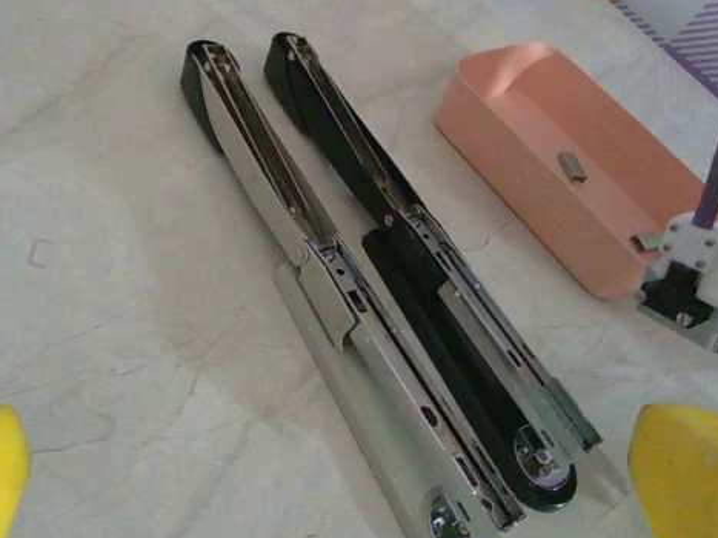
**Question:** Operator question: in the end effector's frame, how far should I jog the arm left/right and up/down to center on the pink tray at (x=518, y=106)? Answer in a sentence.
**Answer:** It's 15.2 cm right and 6.1 cm down.

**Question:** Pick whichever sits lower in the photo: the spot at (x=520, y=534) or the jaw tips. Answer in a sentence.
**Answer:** The spot at (x=520, y=534) is lower in the photo.

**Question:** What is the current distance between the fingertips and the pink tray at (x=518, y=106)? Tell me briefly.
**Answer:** 41.9 cm, roughly.

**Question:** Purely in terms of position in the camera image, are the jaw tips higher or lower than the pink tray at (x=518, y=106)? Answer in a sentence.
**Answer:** In the camera image, the jaw tips appear lower than the pink tray at (x=518, y=106).

